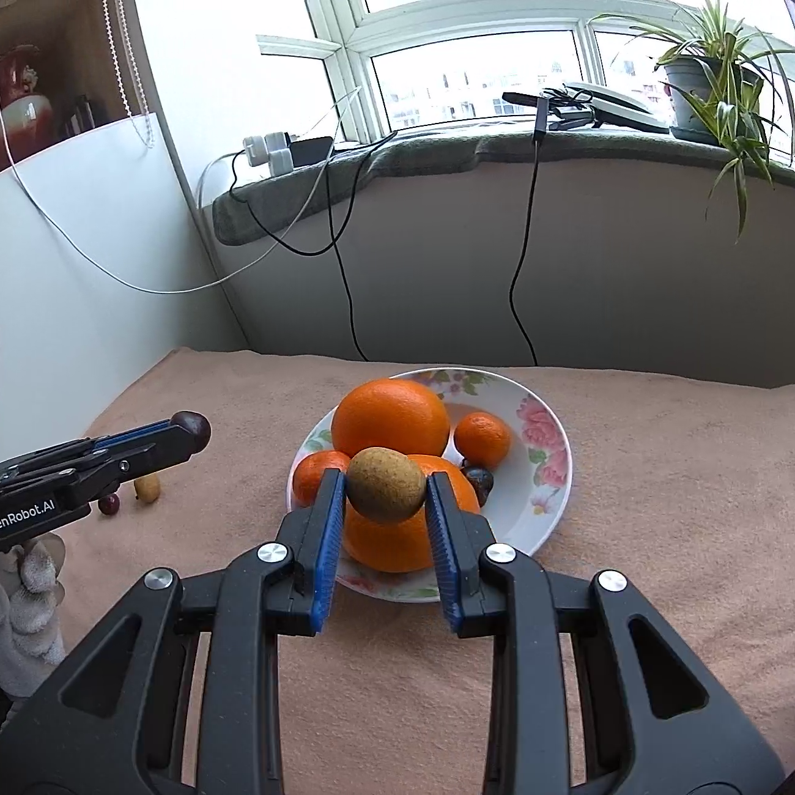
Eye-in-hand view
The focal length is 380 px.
The tan speckled round fruit near (386, 484), when compared with the white floral plate near (523, 509) in the photo, sits on the left.
To place the dark little fruit near (111, 509) at the white floral plate near (523, 509), the robot would have to move it horizontally to the right in the image.
Pushing the white floral plate near (523, 509) to the tan speckled round fruit near (386, 484) moves it, in depth from the camera, closer
the dark little fruit near (111, 509) is the destination; in depth from the camera, the tan speckled round fruit near (386, 484) goes farther
